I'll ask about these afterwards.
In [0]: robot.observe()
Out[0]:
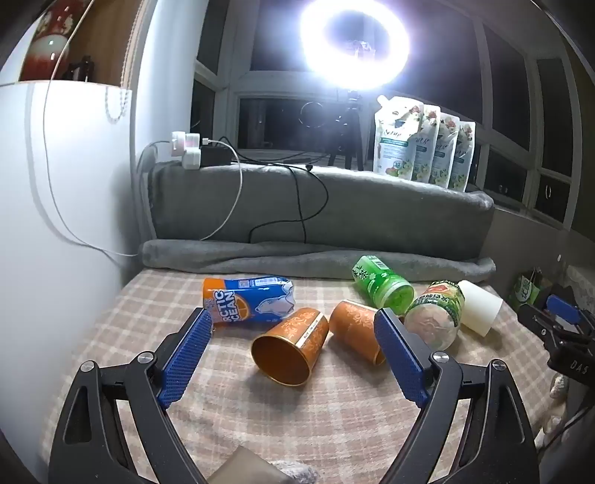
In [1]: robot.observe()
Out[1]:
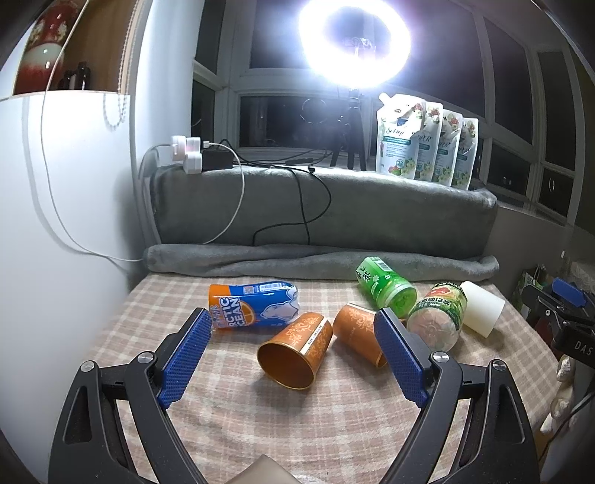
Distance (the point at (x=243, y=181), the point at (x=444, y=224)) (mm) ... 442
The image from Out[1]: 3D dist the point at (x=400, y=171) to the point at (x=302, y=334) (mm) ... 462
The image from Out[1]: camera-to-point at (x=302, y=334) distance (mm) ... 241
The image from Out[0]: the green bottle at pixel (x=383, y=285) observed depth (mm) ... 336
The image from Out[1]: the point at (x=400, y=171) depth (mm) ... 500
